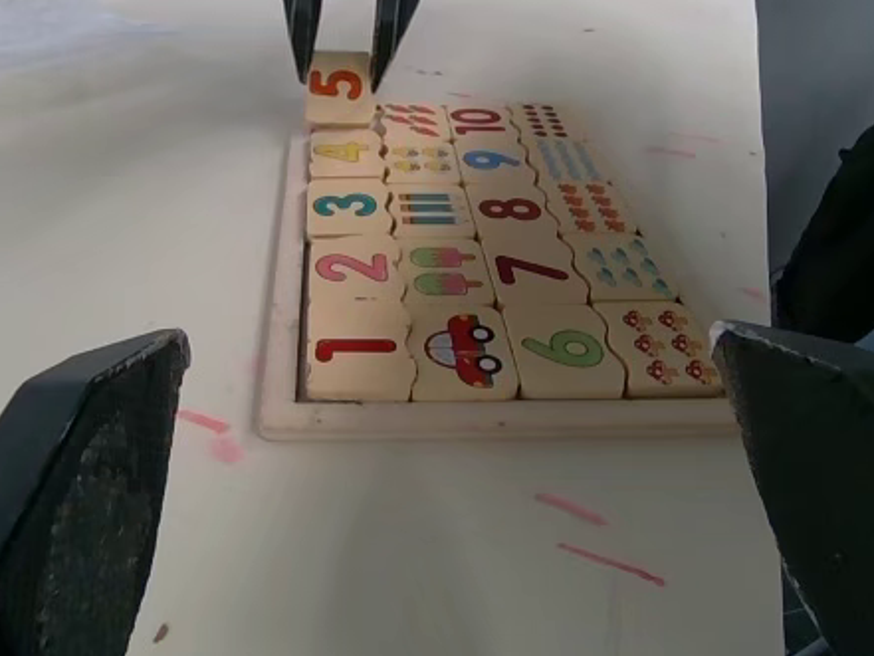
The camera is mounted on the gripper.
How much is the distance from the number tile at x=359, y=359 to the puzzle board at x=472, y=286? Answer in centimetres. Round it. 5 cm.
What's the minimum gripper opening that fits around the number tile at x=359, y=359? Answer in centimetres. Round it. 3 cm.
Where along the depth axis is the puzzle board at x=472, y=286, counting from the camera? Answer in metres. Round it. 0.24 m.
